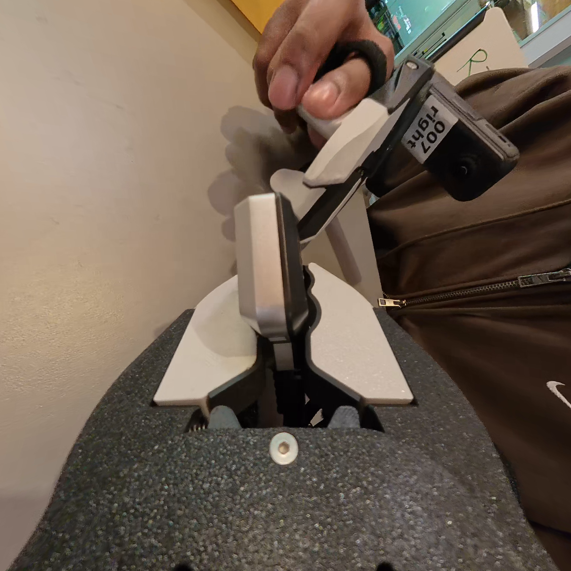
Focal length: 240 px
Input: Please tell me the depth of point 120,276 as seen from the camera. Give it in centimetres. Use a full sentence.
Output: Point 120,276 sits 11.7 cm from the camera.
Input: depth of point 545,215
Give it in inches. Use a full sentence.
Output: Measured from the camera, point 545,215 is 8.9 in away.
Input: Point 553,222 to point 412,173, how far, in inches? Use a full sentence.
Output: Taking depth into account, point 553,222 and point 412,173 are 6.8 in apart.
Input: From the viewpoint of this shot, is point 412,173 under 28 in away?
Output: yes
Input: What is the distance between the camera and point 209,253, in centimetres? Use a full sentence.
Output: The camera sees point 209,253 at a depth of 15.5 cm.
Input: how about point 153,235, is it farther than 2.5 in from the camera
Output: yes
